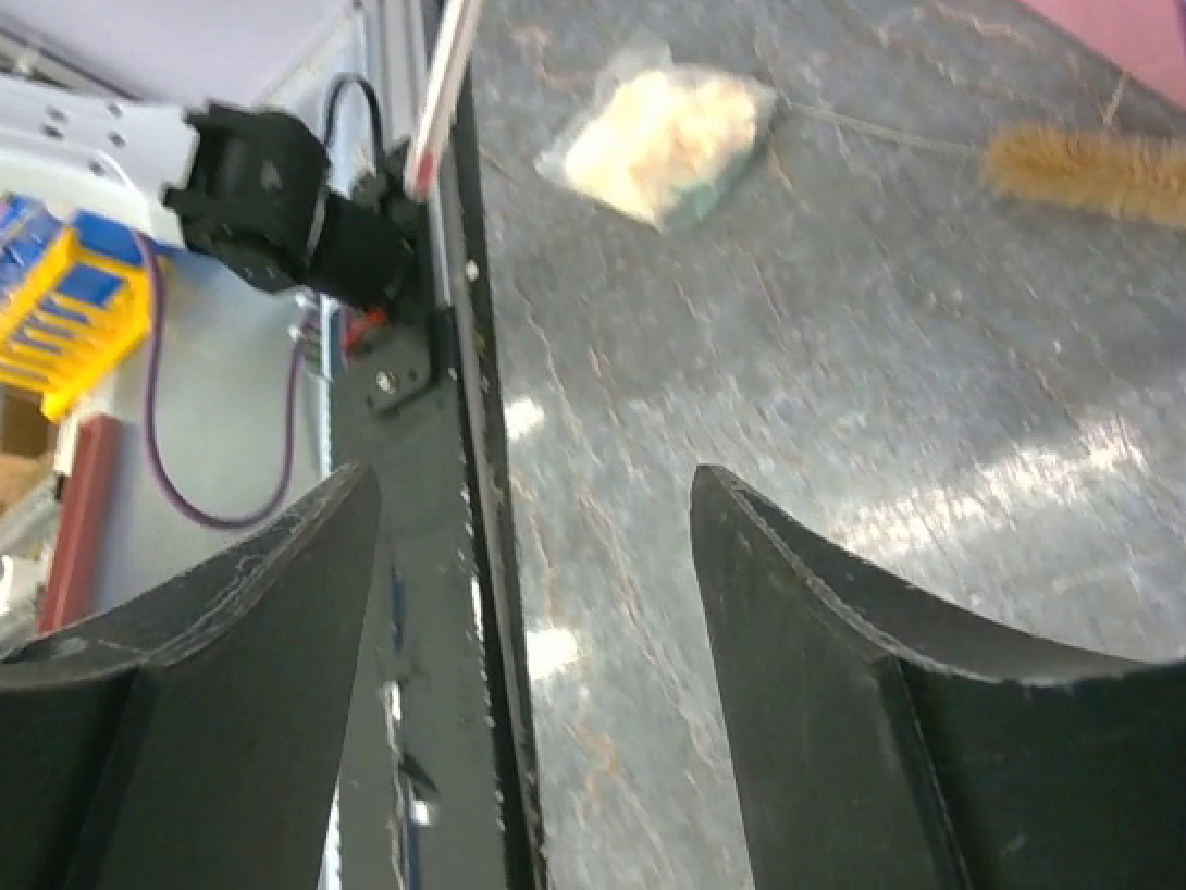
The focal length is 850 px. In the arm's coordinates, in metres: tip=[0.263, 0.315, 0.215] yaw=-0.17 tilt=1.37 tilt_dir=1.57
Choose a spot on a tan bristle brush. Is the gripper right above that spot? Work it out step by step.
Tan bristle brush: at (1180, 183)
Spot straight below the gripper: (911, 621)
Offset right in the picture ≈ 0.110 m
Offset up in the picture ≈ 0.114 m
Picture right, in the arm's axes = (cos(yaw), sin(yaw)) = (cos(-0.17), sin(-0.17)) = (0.986, -0.169)
Picture up, in the arm's axes = (-sin(yaw), cos(yaw)) = (0.169, 0.986)
Move = offset right * picture right + offset up * picture up = 0.110 * (0.986, -0.169) + 0.114 * (0.169, 0.986) = (0.128, 0.094) m
Target = tip + move = (0.263, 0.315) + (0.128, 0.094) = (0.391, 0.409) m
Distance to move = sqrt(0.128^2 + 0.094^2) = 0.159 m
Lined up (within 0.02 m)? 0.159 >= 0.02, so no
